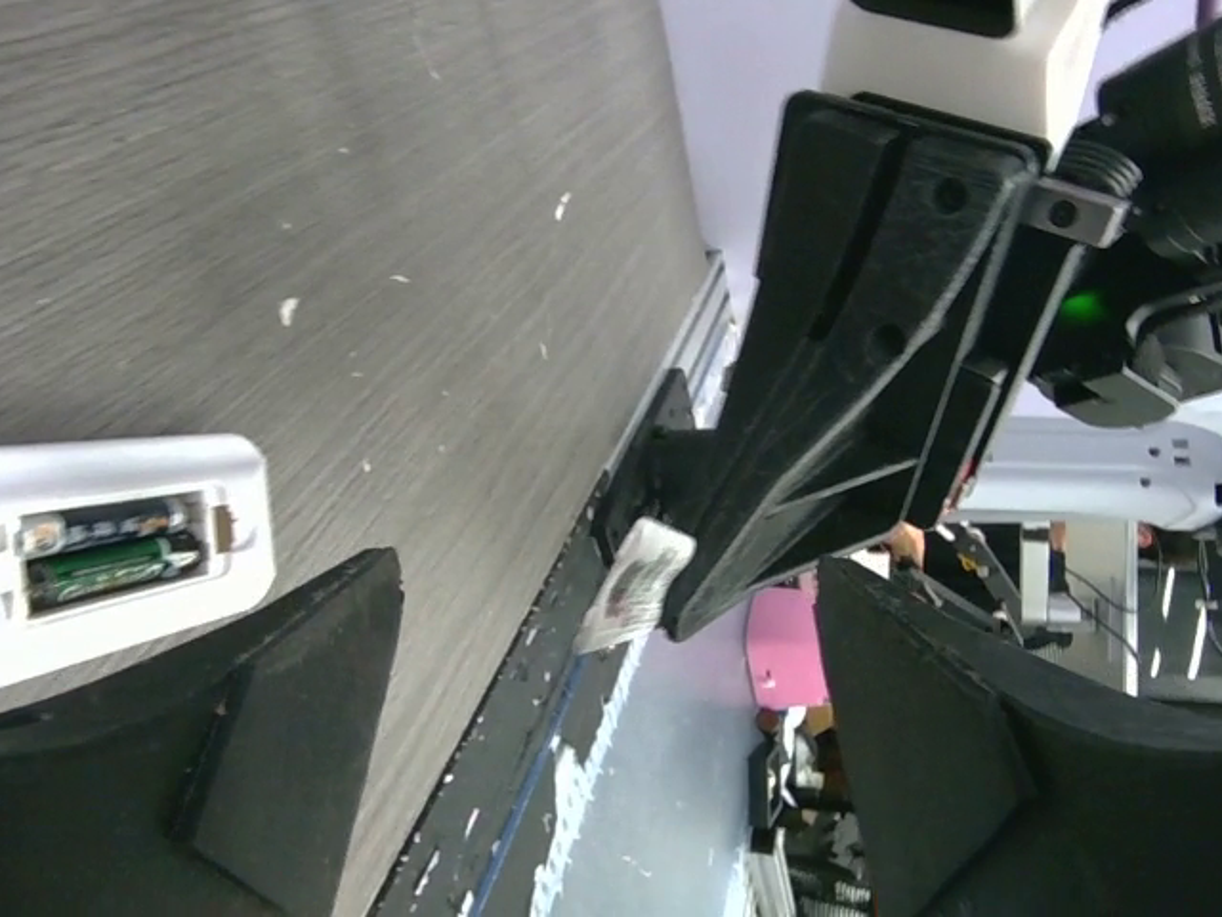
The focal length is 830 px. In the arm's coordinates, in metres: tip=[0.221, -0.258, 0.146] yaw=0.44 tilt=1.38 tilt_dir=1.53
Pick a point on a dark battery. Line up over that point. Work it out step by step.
Dark battery: pixel (54, 533)
Going straight down, the gripper lands at: (146, 572)
Offset right in the picture ≈ -0.024 m
Offset up in the picture ≈ 0.007 m
Picture right, in the arm's axes = (cos(yaw), sin(yaw)) = (cos(0.44), sin(0.44)) = (0.905, 0.426)
Picture up, in the arm's axes = (-sin(yaw), cos(yaw)) = (-0.426, 0.905)
Move = offset right × picture right + offset up × picture up = -0.024 × (0.905, 0.426) + 0.007 × (-0.426, 0.905) = (-0.025, -0.004) m
Goal = tip + move = (0.221, -0.258) + (-0.025, -0.004) = (0.196, -0.262) m
Length of the move = √((-0.025)² + (-0.004)²) = 0.025 m
Lined up before moving (within 0.02 m)? 0.025 ≥ 0.02, so no
